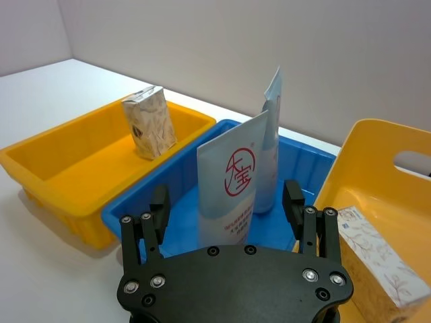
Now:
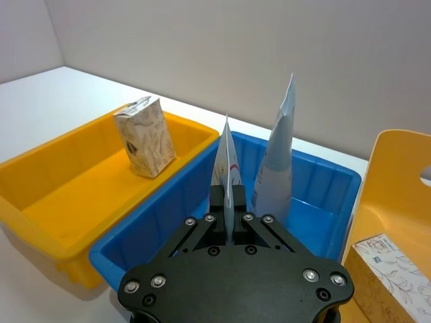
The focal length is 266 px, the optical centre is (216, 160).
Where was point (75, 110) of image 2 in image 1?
[83, 99]
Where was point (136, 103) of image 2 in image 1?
[142, 91]
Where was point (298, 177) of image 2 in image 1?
[285, 161]
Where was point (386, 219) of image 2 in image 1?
[363, 200]
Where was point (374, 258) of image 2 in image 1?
[343, 225]
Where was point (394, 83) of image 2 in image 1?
[374, 78]
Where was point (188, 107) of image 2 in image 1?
[189, 99]
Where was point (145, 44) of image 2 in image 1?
[150, 38]
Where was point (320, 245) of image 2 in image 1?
hidden
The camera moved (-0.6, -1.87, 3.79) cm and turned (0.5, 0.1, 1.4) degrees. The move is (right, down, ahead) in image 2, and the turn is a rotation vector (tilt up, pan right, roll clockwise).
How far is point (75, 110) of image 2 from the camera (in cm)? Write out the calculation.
Match in image 1: (83, 99)
Lens distortion: small
Corrected for the turn = (83, 99) rotated by (-0.5, -0.1, -1.4) degrees = (81, 105)
Disparity in x = 81 - 75 = 6 px, too small to triangulate
Depth ~ 53.5 cm
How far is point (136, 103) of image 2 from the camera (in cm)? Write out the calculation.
Match in image 1: (142, 91)
Lens distortion: small
Corrected for the turn = (142, 91) rotated by (-0.5, -0.1, -1.4) degrees = (140, 95)
Disparity in y = 95 - 103 = -8 px, too small to triangulate
Depth ~ 33.5 cm
